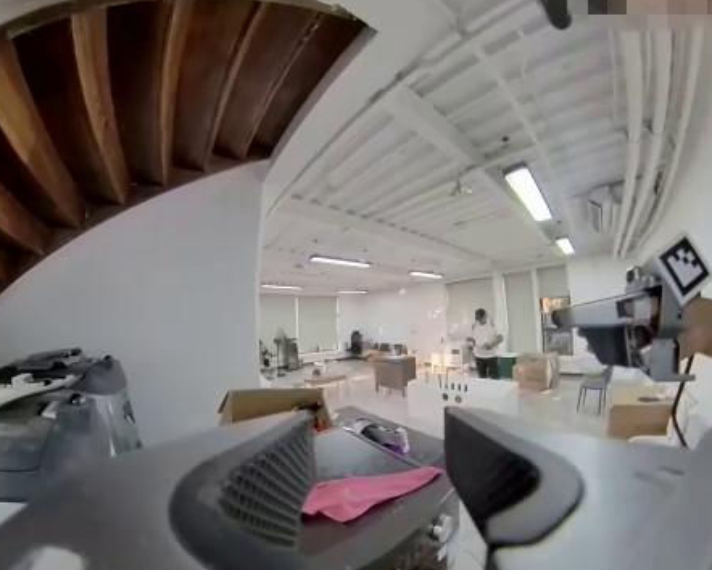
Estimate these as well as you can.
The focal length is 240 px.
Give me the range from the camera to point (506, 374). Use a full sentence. From the viewpoint of this photo, point (506, 374) is 4.364 m away.
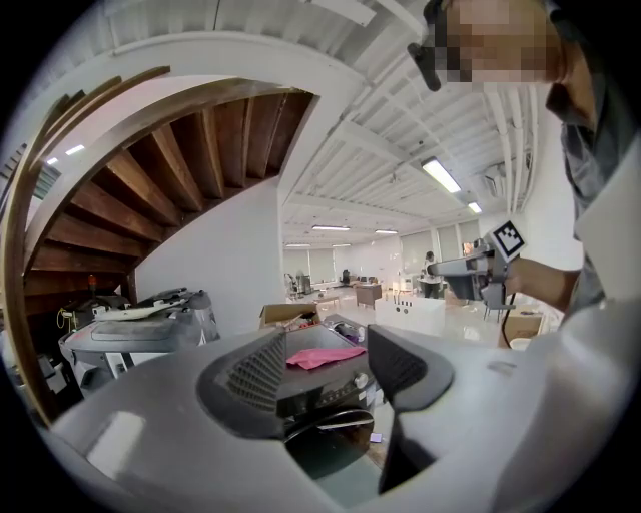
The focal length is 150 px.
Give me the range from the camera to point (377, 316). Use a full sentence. From the viewpoint of this photo, point (377, 316) is 3.499 m away.
